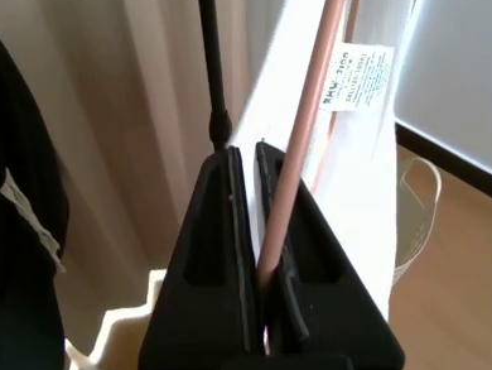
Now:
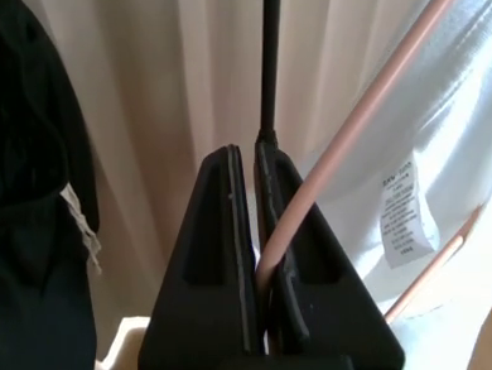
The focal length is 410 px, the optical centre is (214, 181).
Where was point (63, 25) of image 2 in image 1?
[3, 21]
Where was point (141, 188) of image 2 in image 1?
[110, 182]
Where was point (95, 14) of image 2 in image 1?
[36, 7]
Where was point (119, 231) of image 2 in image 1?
[91, 227]
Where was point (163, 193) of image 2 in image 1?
[133, 185]
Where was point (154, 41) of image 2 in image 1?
[103, 30]
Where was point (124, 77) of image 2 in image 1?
[76, 70]
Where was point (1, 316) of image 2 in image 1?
out of view
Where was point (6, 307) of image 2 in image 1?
out of view
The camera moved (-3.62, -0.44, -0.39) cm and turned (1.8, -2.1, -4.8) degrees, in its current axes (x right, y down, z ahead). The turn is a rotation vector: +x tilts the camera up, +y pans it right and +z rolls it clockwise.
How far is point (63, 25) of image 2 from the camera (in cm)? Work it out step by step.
Same point in image 1: (3, 21)
Lens distortion: small
With the camera's turn undone = (3, 21) rotated by (-1.8, 2.1, 4.8) degrees = (37, 22)
Parallax in x = 37 - 63 = -26 px
Pixels from centre = 37 - 214 = -177 px
Depth = (focal length * move right - pixels from centre * move ahead) / parallax = (410 * (-3.62) - (-177) * (-0.39)) / (-26) = (-1484.2 - 69.03) / (-26) = -1553.23 / (-26) = 59.7 cm
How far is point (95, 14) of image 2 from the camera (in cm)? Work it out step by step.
Same point in image 1: (36, 7)
Lens distortion: small
With the camera's turn undone = (36, 7) rotated by (-1.8, 2.1, 4.8) degrees = (70, 11)
Parallax in x = 70 - 95 = -25 px
Pixels from centre = 70 - 214 = -144 px
Depth = (focal length * move right - pixels from centre * move ahead) / parallax = (410 * (-3.62) - (-144) * (-0.39)) / (-25) = (-1484.2 - 56.16) / (-25) = -1540.36 / (-25) = 61.6 cm
